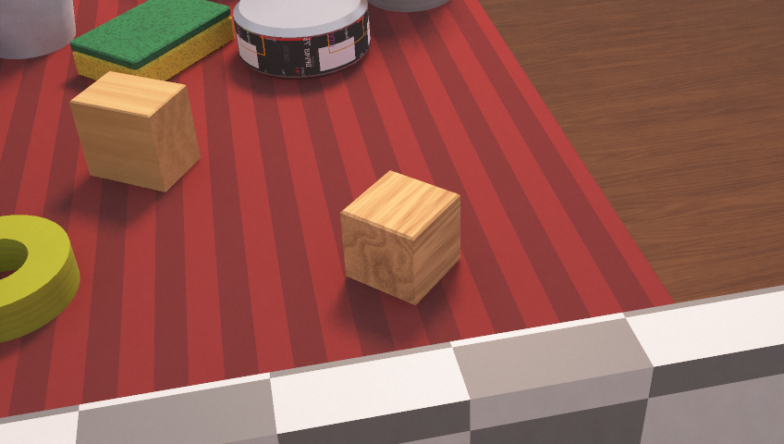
**Question:** please estimate depth for the block near (136, 130)
A. 695 millimetres
B. 1492 millimetres
C. 474 millimetres
D. 1018 millimetres
**Answer:** C

**Question:** Compute the depth of the surface at (456, 209) in camera coordinates.
A. 2011 millimetres
B. 917 millimetres
C. 418 millimetres
**Answer:** C

**Question:** Which of these two is further from the camera: the sponge near (154, 39), the cube near (401, 236)?
A. the cube
B. the sponge
**Answer:** B

**Question:** So how far is the sponge near (154, 39) from the can near (301, 36)?
A. 95 millimetres
B. 14 millimetres
C. 50 millimetres
D. 26 millimetres
**Answer:** A

**Question:** Which has the larger distance to the camera, the surface at (175, 26) or the surface at (364, 177)?
A. the surface at (175, 26)
B. the surface at (364, 177)
**Answer:** A

**Question:** Looking at this photo, what's the depth of the can near (301, 36)?
A. 354 millimetres
B. 222 millimetres
C. 563 millimetres
D. 896 millimetres
**Answer:** C

